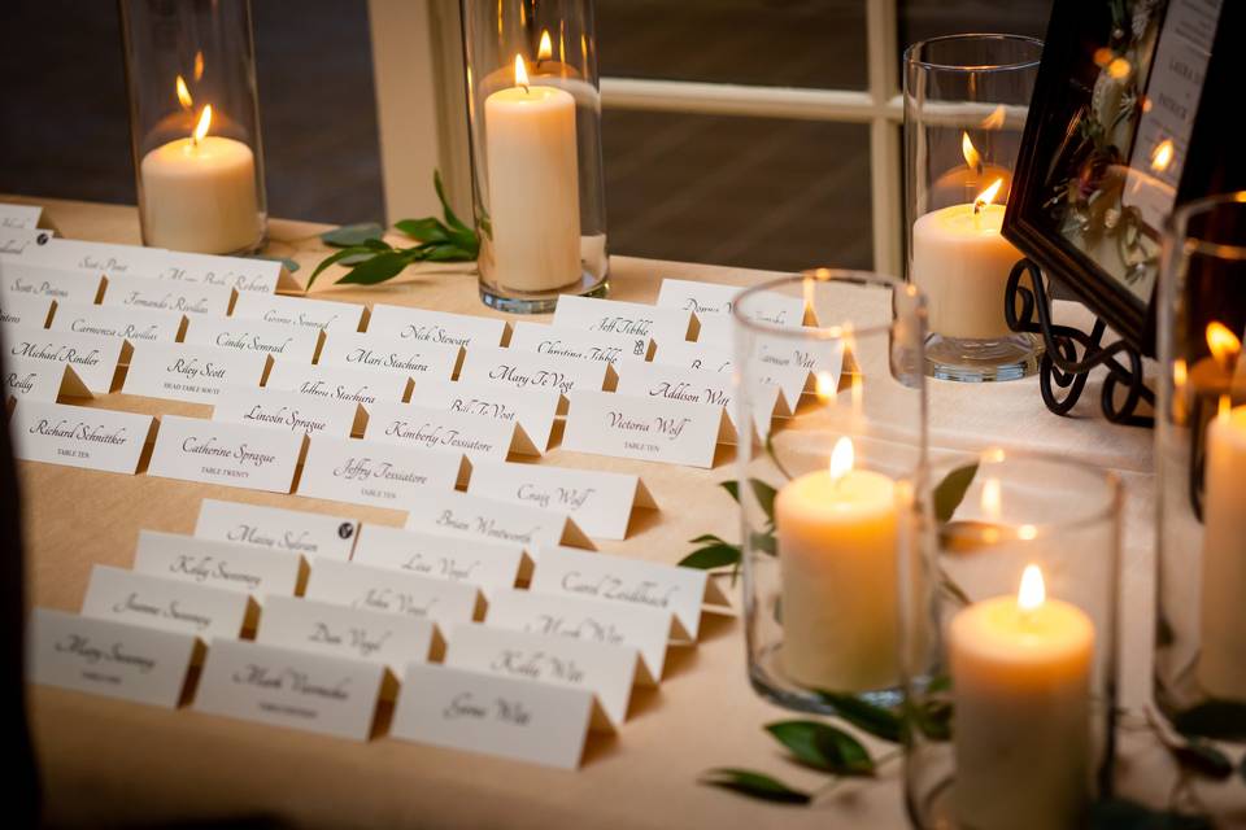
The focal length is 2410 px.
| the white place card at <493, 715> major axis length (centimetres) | 9.0 |
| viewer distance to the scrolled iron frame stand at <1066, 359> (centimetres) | 145.1 |
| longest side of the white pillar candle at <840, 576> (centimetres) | 11.5 |
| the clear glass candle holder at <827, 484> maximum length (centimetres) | 20.4 |
